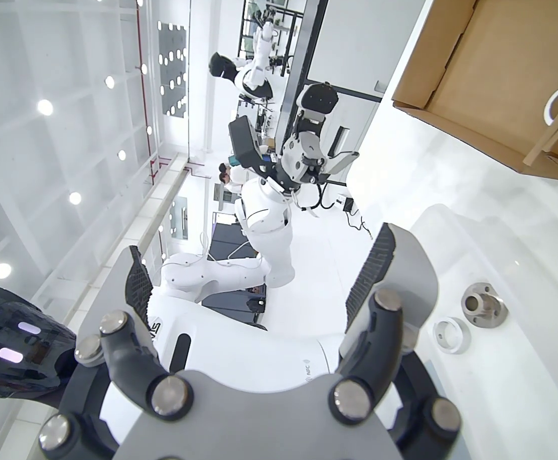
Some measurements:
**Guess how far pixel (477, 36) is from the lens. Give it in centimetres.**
36.5cm

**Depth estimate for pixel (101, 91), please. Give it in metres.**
4.535m

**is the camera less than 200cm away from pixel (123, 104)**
no

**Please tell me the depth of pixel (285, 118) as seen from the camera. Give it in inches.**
38.2in

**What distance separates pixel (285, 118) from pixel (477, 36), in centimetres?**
69.1cm

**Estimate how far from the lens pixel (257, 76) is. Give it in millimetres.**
1640mm

